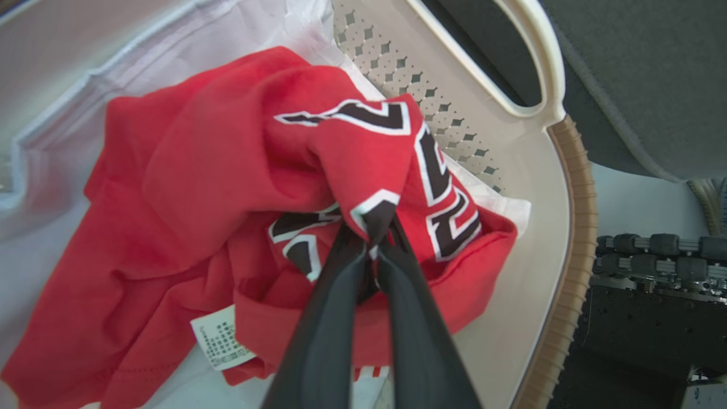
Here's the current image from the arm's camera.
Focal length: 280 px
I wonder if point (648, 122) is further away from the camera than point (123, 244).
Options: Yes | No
Yes
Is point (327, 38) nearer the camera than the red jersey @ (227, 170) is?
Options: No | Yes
No
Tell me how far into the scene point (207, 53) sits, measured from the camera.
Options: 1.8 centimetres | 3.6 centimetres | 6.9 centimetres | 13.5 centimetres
13.5 centimetres
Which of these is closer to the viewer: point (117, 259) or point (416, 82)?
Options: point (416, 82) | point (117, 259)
point (117, 259)
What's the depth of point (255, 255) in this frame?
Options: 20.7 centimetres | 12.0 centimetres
12.0 centimetres
